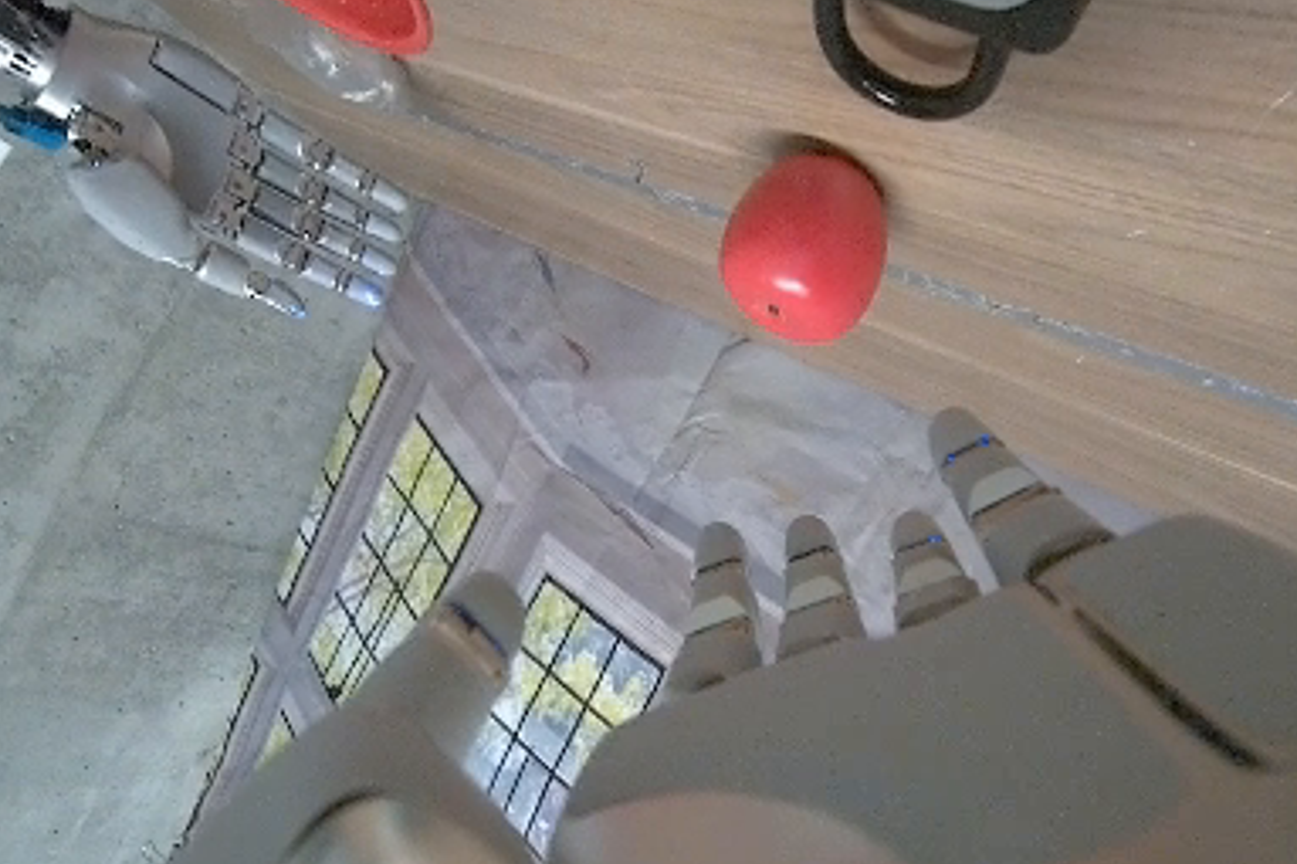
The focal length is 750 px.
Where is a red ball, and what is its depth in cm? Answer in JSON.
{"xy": [804, 232], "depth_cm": 33.1}
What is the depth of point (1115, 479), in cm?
55.7
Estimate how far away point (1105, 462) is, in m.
0.533
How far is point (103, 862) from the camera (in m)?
1.084
